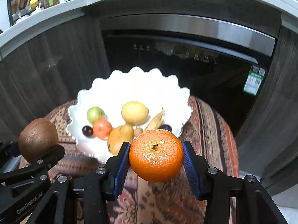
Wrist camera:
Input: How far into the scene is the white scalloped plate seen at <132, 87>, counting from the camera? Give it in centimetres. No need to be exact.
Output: 38
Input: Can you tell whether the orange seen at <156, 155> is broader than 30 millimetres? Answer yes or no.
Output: yes
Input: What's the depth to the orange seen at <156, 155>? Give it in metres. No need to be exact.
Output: 0.10
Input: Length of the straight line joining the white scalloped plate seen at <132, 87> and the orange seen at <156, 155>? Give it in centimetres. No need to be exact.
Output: 31
